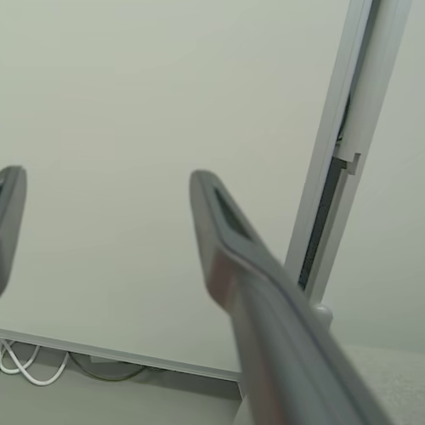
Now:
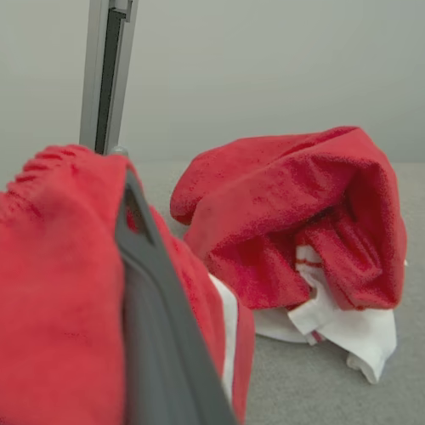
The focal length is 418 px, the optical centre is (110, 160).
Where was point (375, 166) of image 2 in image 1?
out of view
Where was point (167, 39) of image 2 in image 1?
[394, 194]
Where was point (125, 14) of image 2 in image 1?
[347, 166]
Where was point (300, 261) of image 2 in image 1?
out of view
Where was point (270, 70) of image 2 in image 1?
out of view
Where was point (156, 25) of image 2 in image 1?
[384, 178]
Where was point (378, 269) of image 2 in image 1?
out of view
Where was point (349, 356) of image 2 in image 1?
out of view
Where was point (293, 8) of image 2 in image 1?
out of view
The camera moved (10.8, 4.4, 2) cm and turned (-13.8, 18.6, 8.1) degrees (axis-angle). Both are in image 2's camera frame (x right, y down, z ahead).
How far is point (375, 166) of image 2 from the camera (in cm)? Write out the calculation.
Same point in image 1: out of view, so can't triangulate
Estimated depth ≈ 21.0 cm
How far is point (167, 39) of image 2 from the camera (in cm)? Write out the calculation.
Same point in image 1: (394, 194)
Lens distortion: too large to triangulate
Estimated depth ≈ 68.8 cm
